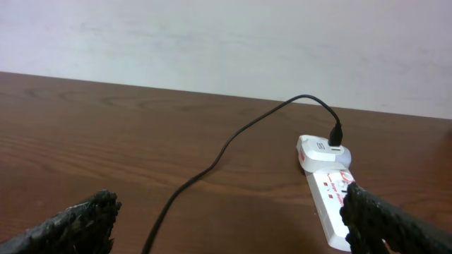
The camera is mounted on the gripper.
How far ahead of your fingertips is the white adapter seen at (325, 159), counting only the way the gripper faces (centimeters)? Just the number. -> 20.5
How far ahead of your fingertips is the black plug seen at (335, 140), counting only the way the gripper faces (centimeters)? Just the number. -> 22.5
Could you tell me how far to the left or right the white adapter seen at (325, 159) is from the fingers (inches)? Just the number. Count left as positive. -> -5.7
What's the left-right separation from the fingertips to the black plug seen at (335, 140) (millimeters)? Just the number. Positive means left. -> -162
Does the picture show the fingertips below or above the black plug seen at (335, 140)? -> below
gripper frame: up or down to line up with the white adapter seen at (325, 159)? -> down
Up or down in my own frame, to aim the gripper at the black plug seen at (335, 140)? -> down
